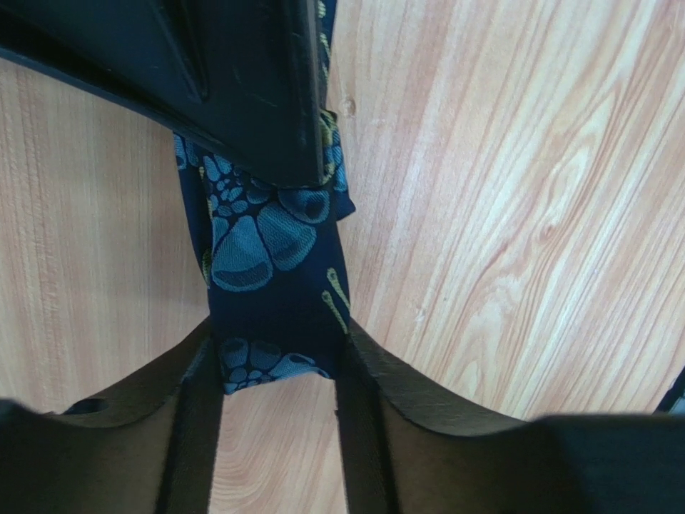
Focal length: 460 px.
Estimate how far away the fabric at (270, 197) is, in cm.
12.7
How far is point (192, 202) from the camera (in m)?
0.125
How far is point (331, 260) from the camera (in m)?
0.116
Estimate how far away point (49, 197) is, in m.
0.136
